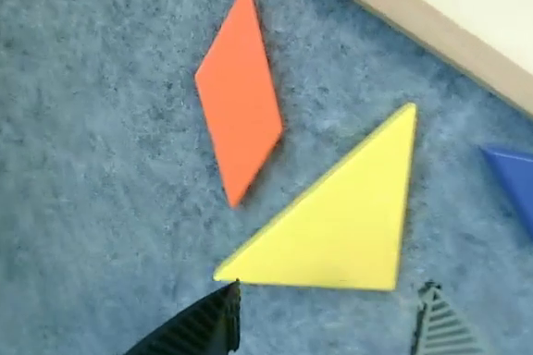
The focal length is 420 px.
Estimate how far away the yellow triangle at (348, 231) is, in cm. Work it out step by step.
Real size ~ 5.3 cm
Opposite edges: (310, 187), (395, 284)
Size in the image = sqrt((395 - 310)**2 + (284 - 187)**2) = 129 px
Depth = focal length * real size / size in the image = 420 * 5.3 / 129 = 17.3 cm
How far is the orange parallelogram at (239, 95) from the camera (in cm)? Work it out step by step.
Real size ~ 2.6 cm
Opposite edges: (201, 104), (273, 88)
Size in the image = sqrt((273 - 201)**2 + (104 - 88)**2) = 74 px
Depth = focal length * real size / size in the image = 420 * 2.6 / 74 = 14.8 cm
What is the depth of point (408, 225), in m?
0.164
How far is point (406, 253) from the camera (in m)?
0.169
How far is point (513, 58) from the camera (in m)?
0.134
